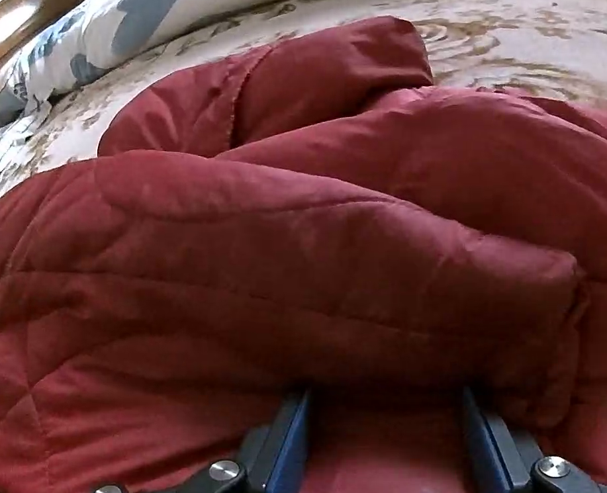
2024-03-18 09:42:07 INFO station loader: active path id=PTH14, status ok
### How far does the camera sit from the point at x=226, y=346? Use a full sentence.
The estimated depth of the point at x=226, y=346 from the camera is 0.116 m.

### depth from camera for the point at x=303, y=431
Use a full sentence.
The photo places the point at x=303, y=431 at a depth of 0.099 m.

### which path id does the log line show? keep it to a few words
PTH14

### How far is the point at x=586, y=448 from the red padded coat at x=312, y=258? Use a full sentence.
The estimated distance from the red padded coat at x=312, y=258 to the point at x=586, y=448 is 0.089 m.

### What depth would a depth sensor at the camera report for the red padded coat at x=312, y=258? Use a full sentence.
The depth of the red padded coat at x=312, y=258 is 0.105 m.

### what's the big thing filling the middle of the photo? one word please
jacket

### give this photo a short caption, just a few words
gripper reaching into quilted clothing on a bed

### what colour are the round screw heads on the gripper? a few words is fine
shiny silver

